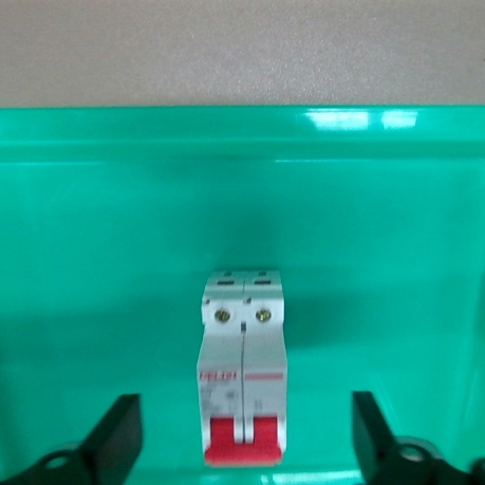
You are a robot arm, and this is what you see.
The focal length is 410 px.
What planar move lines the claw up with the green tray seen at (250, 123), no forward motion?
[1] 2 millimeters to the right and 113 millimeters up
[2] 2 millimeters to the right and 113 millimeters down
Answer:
[1]
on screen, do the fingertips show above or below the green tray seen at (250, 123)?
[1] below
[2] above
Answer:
[1]
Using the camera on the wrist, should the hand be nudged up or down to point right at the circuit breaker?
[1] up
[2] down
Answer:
[1]
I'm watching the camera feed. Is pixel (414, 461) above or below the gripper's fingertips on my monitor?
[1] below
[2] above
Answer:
[1]
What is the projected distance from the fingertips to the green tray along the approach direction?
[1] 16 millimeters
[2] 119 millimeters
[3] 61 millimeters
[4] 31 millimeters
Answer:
[1]
